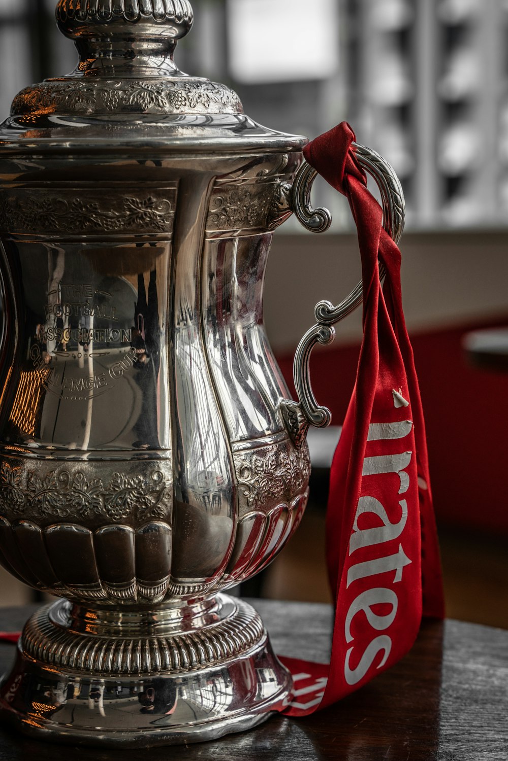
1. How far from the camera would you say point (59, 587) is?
Estimated at 986 mm.
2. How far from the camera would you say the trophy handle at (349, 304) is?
Estimated at 1001 mm.
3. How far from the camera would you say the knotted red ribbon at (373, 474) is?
Estimated at 1017 mm.
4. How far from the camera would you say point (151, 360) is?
Estimated at 972 mm.
